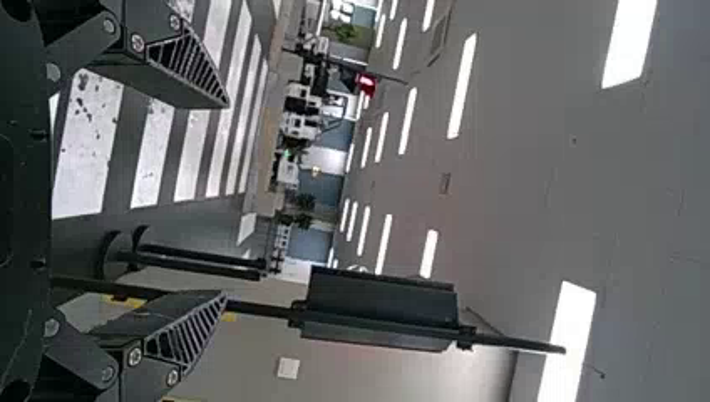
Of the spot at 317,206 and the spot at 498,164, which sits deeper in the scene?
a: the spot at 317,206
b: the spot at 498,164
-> a: the spot at 317,206
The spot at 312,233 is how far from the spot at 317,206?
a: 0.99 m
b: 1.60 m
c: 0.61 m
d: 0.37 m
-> a: 0.99 m
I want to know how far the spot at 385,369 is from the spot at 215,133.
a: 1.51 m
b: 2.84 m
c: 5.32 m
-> b: 2.84 m
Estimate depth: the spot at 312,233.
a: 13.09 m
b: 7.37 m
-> a: 13.09 m
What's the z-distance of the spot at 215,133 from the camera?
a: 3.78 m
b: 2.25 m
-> a: 3.78 m
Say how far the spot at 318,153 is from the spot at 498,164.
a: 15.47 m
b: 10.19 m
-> b: 10.19 m
